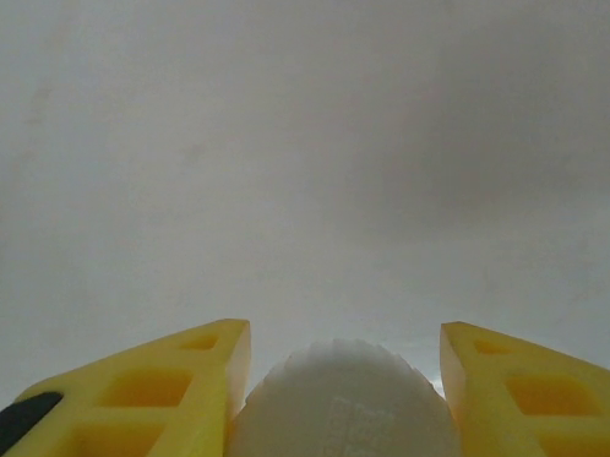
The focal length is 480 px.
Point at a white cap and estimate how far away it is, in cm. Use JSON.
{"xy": [327, 423], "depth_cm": 7.3}
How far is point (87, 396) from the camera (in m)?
0.06
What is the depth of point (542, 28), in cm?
11.4
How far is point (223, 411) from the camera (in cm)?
7.1
